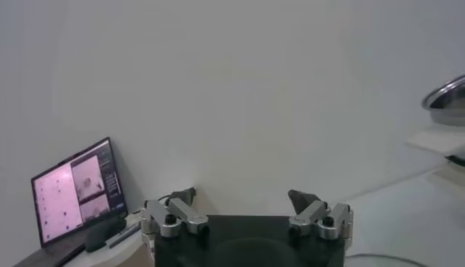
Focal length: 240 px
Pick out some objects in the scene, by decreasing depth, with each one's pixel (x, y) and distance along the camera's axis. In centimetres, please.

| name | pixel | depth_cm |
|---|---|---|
| laptop | [82, 191] | 70.7 |
| black computer mouse | [96, 238] | 45.8 |
| gray pen | [126, 233] | 44.0 |
| metal pan | [445, 104] | 33.5 |

